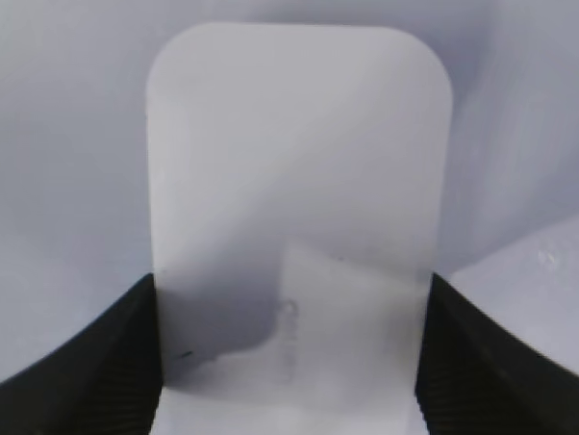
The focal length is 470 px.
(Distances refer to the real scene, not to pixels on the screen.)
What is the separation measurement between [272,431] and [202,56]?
88 millimetres

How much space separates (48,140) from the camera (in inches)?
5.41

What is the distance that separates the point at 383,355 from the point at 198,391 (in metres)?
0.04

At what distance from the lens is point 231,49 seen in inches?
3.52

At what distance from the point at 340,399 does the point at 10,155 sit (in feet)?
0.38

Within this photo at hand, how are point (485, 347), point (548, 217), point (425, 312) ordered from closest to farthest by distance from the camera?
point (485, 347), point (425, 312), point (548, 217)

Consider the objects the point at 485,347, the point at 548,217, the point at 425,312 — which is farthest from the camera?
the point at 548,217

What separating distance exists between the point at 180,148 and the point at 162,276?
29mm

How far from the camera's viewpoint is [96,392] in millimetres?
76

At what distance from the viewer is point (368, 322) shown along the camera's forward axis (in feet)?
0.35

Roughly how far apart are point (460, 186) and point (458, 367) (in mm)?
60

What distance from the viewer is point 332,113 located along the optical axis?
0.302ft

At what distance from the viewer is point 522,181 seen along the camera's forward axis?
0.13 meters

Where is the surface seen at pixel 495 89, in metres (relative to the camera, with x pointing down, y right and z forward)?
(-0.033, 0.053, 0.122)

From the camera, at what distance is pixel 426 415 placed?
4.21 inches

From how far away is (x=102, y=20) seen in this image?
0.400 ft

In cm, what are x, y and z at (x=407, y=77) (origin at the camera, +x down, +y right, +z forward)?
(-2.7, 2.3, 9.0)

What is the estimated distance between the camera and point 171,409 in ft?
0.38

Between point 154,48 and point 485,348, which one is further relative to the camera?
point 154,48

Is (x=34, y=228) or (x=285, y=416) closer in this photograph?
(x=285, y=416)

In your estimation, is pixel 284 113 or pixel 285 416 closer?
pixel 284 113

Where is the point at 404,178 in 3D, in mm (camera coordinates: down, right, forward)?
(-8, 23, 96)

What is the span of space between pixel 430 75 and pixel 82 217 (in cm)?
11.1
